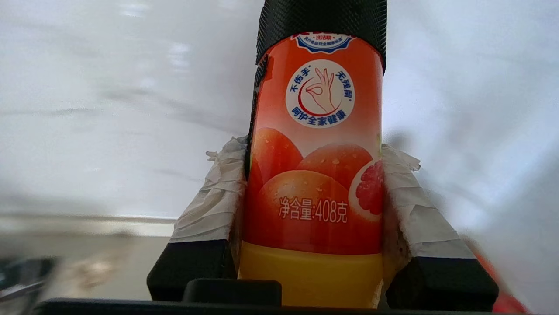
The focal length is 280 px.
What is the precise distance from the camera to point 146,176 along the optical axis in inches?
19.69

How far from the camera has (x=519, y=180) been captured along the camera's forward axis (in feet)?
2.008

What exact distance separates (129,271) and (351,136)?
1.893 feet

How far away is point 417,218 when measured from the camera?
9.6 cm

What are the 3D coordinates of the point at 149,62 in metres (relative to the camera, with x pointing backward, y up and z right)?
(-0.369, 0.130, -0.172)

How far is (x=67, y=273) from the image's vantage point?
0.504 m

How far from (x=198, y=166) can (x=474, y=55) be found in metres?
0.475

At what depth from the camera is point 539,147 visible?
56.2 cm

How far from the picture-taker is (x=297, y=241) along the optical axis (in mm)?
97

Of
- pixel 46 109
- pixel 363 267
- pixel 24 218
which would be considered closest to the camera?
pixel 363 267

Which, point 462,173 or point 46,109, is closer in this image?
point 46,109

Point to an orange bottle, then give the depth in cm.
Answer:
[315,174], 9.9 cm

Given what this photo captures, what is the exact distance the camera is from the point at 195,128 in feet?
1.465

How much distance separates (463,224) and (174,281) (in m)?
0.801

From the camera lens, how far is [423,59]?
0.420m

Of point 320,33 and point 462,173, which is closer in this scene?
point 320,33

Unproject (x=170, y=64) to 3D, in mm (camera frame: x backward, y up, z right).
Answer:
(-373, 129, -146)

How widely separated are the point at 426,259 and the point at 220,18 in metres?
0.353
